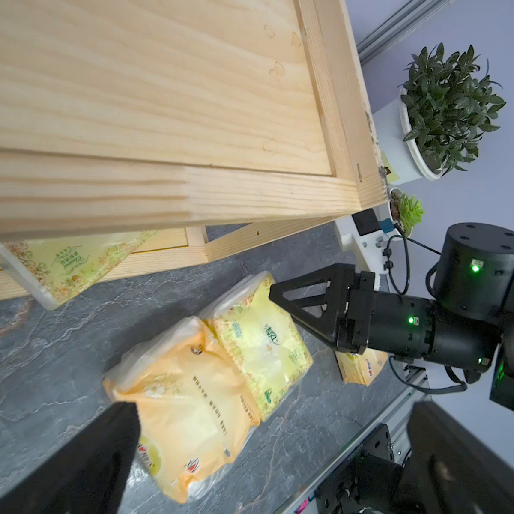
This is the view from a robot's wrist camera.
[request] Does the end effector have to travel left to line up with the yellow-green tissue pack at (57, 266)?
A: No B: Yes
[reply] B
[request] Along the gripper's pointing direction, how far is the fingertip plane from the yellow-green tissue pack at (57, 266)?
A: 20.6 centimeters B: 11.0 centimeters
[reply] B
